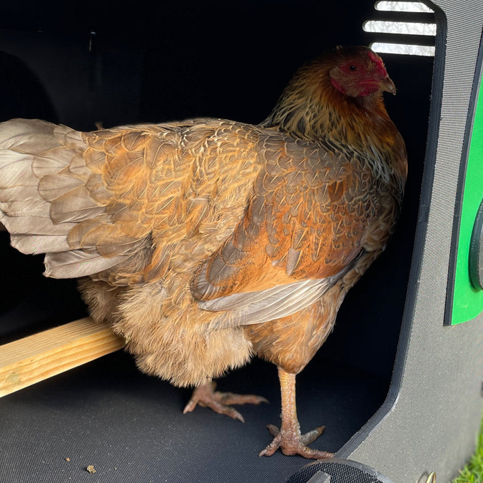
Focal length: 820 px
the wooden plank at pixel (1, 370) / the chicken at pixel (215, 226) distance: 21.3 cm
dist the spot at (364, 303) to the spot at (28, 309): 39.7 cm
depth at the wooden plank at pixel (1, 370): 62.8 cm
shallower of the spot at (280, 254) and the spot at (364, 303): the spot at (280, 254)
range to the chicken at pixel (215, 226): 70.7 cm
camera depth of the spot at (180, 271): 71.4 cm
